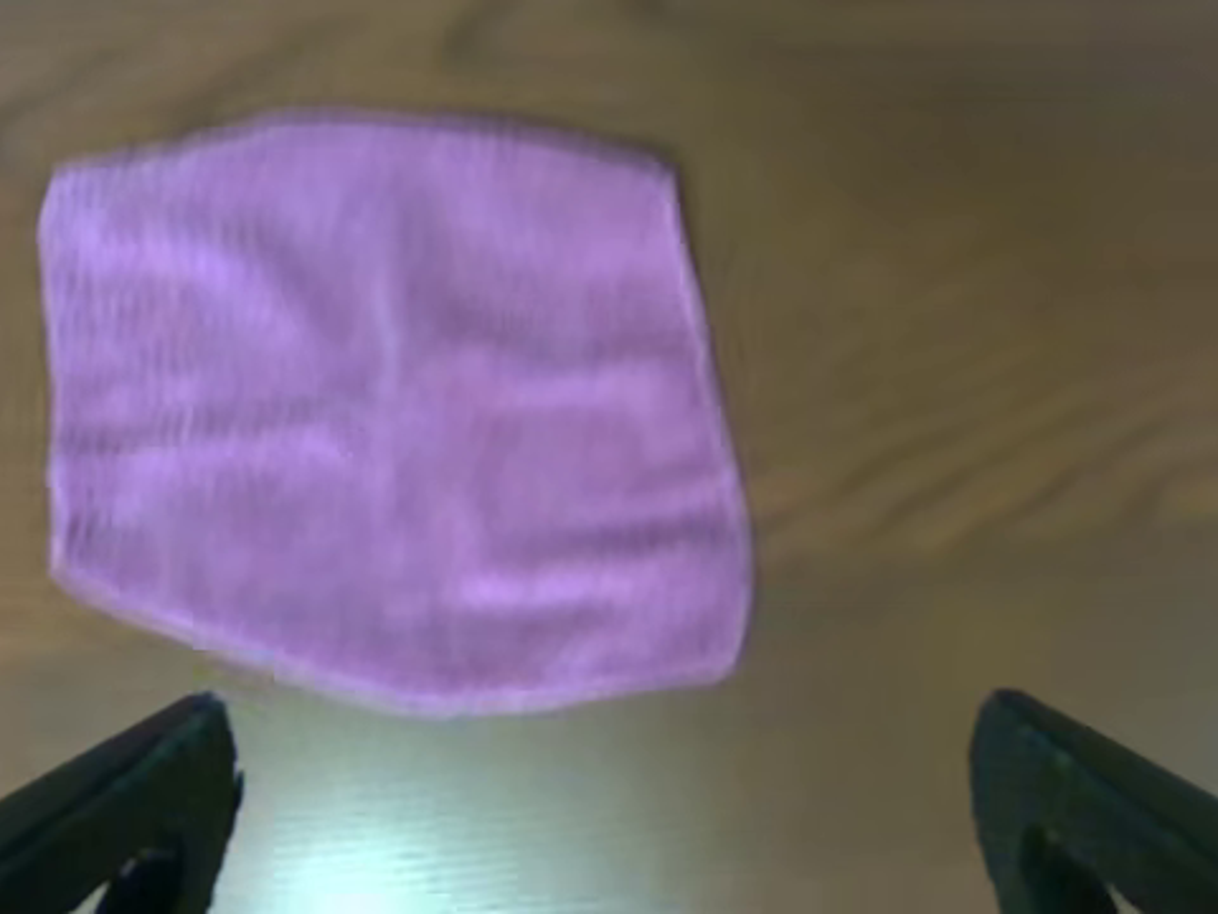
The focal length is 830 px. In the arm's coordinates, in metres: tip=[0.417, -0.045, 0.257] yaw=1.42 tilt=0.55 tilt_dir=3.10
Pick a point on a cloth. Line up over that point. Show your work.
Cloth: pixel (389, 410)
Where the gripper would land: (634, 607)
Error right in the image ≈ -0.110 m
Error up in the image ≈ 0.086 m
Image right, in the arm's axes = (cos(yaw), sin(yaw)) = (cos(1.42), sin(1.42)) = (0.150, 0.989)
Image up, in the arm's axes = (-sin(yaw), cos(yaw)) = (-0.989, 0.150)
Move = error right * image right + error up * image up = -0.110 * (0.150, 0.989) + 0.086 * (-0.989, 0.150) = (-0.102, -0.096) m
New position = tip + move = (0.417, -0.045) + (-0.102, -0.096) = (0.315, -0.141) m
Length of the move = sqrt((-0.102)^2 + (-0.096)^2) = 0.140 m
Lined up before moving (within 0.02 m)? 0.140 >= 0.02, so no
